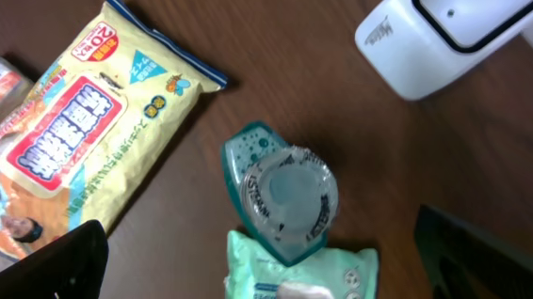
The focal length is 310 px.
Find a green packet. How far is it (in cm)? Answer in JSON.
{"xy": [339, 270], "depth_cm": 23.5}
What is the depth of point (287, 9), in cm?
30.8
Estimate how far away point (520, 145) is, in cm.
30.3
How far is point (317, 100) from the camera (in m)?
0.293
